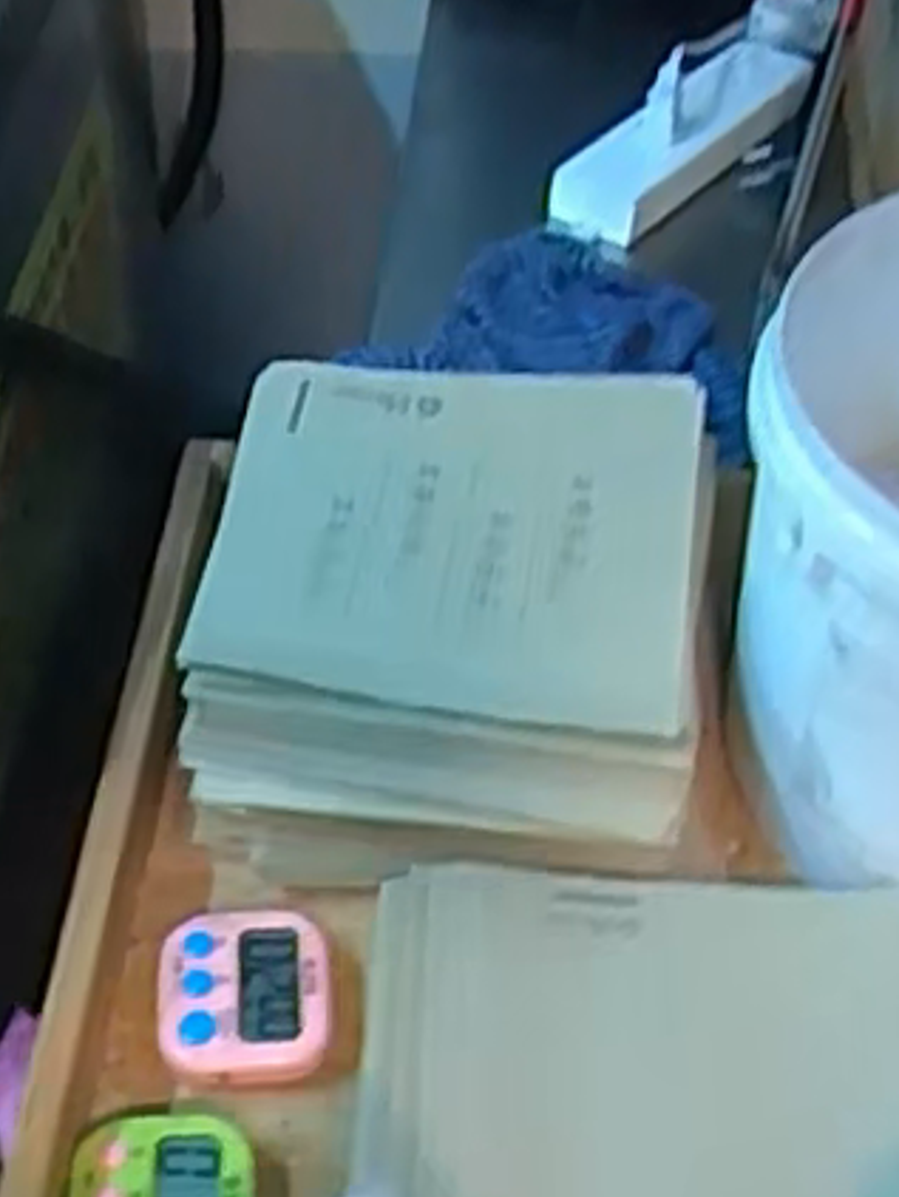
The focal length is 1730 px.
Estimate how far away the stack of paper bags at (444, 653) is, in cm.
65.4
